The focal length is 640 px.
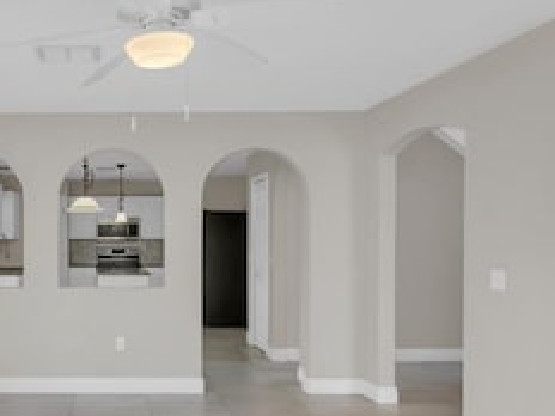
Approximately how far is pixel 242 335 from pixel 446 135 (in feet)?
15.0

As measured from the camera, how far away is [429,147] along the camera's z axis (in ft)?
26.8

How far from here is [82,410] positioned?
4.81 meters

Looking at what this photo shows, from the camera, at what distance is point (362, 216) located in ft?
19.5

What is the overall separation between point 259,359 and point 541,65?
4721 millimetres

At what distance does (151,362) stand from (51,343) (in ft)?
2.98

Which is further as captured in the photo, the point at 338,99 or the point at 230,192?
the point at 230,192

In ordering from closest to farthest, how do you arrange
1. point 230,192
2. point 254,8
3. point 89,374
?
1. point 254,8
2. point 89,374
3. point 230,192

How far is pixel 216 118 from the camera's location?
568cm

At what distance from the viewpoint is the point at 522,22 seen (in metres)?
3.80

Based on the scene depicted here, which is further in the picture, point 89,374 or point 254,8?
point 89,374

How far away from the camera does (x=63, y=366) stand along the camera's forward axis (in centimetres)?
529

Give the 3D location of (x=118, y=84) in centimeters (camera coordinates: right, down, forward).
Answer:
(-113, -86, 440)

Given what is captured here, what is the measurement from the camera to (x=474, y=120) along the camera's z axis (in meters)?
4.44

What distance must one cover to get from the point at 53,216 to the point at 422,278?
14.9 feet

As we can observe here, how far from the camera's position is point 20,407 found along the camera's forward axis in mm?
4725

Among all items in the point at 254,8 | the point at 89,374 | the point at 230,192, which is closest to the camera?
the point at 254,8

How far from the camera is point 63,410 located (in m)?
4.76

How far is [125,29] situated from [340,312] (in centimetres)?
354

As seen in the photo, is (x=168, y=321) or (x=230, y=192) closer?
(x=168, y=321)

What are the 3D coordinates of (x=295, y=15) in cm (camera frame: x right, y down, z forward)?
(4, -92, 329)

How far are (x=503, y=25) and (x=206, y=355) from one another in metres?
5.15

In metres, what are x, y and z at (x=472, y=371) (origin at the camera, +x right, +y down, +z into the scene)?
(1.14, 1.05, 4.46)
